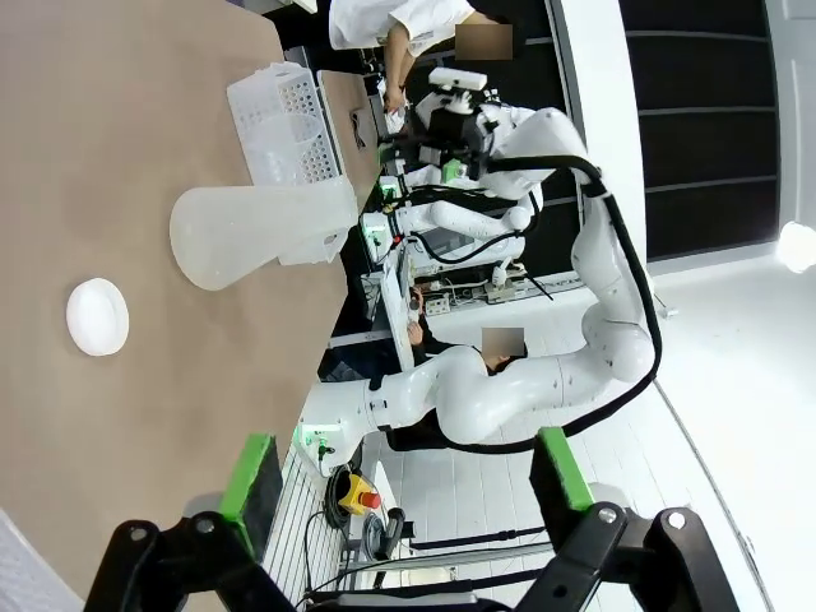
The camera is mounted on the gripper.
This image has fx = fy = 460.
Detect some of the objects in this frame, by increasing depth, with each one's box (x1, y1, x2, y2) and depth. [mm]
1. white round lid: [66, 278, 129, 356], 269 mm
2. white plastic container: [170, 176, 358, 291], 393 mm
3. white plastic basket: [227, 62, 339, 186], 542 mm

